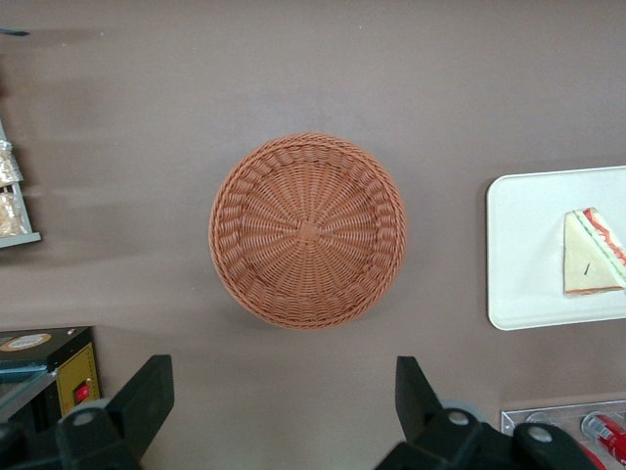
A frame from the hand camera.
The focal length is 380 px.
The basket at (308, 231) lies at a distance from the surface at (119, 448) of about 0.521 m.
In the real scene, the surface at (489, 111) and the surface at (426, 451) are separated by 0.631 m, point to point.
Relative to the camera, the surface at (584, 385) sits at a depth of 0.683 m.
